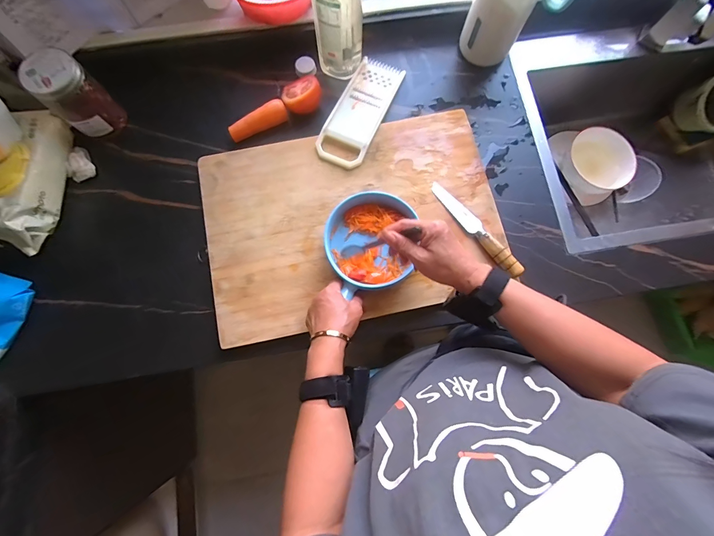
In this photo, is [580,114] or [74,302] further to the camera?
[580,114]

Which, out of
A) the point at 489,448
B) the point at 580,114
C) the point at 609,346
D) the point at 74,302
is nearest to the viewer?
the point at 489,448

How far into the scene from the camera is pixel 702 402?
24.9 centimetres

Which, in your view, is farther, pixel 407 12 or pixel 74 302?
pixel 407 12

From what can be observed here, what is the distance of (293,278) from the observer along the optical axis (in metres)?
0.536

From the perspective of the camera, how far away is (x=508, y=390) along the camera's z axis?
0.336 m

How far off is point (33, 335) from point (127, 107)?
425 millimetres

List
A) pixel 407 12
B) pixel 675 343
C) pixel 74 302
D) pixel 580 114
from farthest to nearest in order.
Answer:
pixel 675 343 > pixel 580 114 > pixel 407 12 > pixel 74 302

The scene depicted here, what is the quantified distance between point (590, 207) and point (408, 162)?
52.5 centimetres

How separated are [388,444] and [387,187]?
0.409 metres

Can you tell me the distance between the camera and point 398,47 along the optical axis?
647mm

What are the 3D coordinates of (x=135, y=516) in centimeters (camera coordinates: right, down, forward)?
(-61.4, 68.8, 89.8)

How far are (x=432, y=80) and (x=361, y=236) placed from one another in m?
0.376

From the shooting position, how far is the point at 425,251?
397mm

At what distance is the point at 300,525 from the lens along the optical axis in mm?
314

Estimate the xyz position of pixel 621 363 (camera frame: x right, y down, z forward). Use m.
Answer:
(0.268, 0.097, 0.329)

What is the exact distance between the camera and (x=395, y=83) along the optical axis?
24.59 inches

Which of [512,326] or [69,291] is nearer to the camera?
[512,326]

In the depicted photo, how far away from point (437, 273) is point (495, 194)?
276 millimetres

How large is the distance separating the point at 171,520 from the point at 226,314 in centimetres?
93.4

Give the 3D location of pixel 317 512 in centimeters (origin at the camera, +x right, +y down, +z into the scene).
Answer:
(-3.9, 24.2, 32.1)

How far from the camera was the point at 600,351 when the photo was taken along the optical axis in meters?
0.339

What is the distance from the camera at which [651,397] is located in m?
0.281
